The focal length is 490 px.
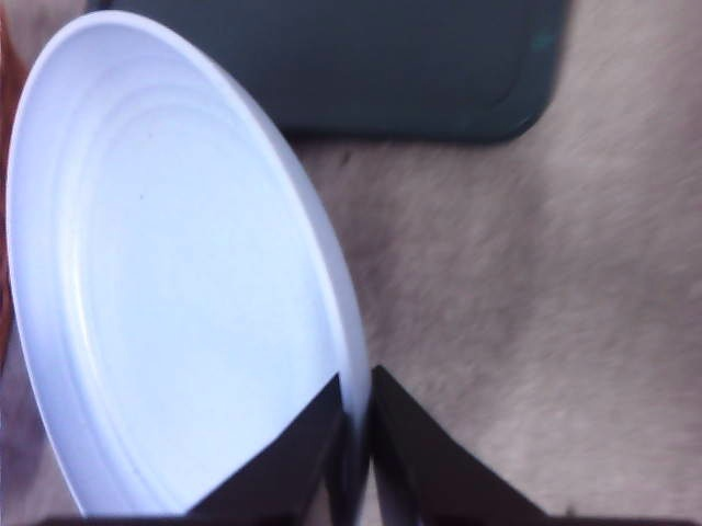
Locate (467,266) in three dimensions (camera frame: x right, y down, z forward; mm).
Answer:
(43, 2, 198)

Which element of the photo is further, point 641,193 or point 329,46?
point 329,46

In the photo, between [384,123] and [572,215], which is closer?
[572,215]

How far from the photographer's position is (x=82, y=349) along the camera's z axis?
219 mm

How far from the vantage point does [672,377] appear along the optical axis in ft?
0.548

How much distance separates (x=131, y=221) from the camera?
189 mm

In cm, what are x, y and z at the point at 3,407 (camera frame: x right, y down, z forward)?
(-20.2, 8.2, 28.0)

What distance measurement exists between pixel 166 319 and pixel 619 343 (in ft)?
0.539

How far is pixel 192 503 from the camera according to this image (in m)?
0.183

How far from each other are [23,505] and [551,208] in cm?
30.4

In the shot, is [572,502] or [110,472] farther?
[110,472]

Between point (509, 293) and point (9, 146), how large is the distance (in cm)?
26.4

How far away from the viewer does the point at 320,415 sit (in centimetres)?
9.5

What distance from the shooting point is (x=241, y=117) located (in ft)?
0.307

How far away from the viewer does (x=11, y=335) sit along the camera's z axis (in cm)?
28.6

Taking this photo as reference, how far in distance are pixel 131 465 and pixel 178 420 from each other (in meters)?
0.036

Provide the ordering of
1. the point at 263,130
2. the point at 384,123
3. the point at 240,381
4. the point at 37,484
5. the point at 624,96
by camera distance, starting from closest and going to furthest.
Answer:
the point at 263,130 → the point at 240,381 → the point at 624,96 → the point at 384,123 → the point at 37,484

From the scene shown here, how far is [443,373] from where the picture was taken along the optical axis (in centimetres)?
19.5

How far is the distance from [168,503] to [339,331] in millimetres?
144

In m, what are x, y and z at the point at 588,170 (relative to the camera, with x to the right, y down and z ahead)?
(0.085, -0.034, 0.187)

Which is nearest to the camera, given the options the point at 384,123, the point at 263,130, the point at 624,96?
the point at 263,130

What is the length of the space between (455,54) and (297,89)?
0.243 feet

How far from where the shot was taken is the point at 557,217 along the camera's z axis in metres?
0.188
